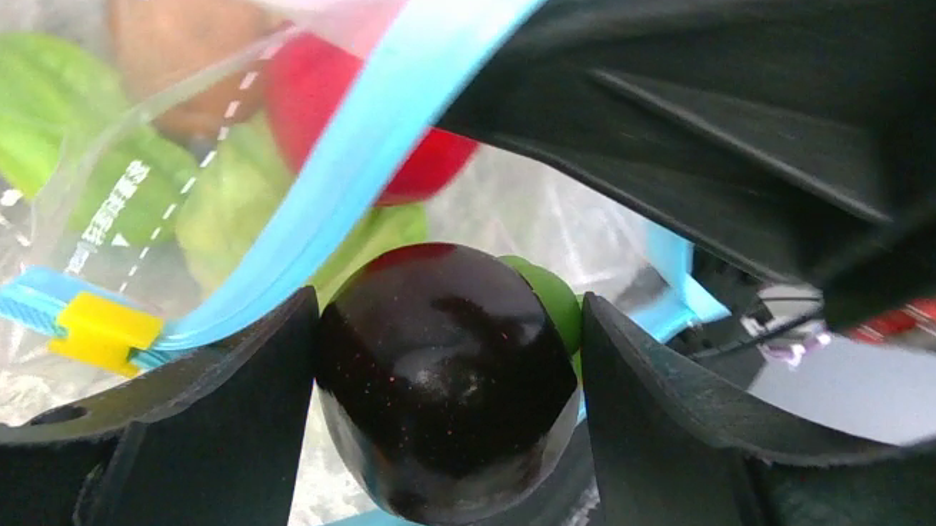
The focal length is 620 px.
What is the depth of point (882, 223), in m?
0.09
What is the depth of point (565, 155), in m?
0.11
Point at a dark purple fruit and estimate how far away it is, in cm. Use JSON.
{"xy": [443, 369], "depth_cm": 11.7}
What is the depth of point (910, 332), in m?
0.10
